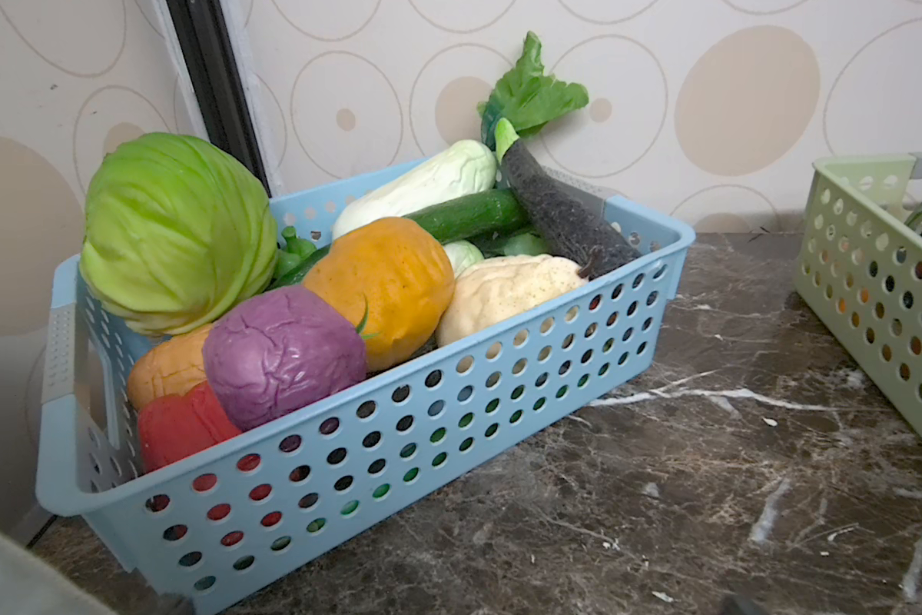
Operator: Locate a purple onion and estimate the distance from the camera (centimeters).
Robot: [281, 355], 17.6 centimetres
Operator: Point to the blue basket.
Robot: [441, 411]
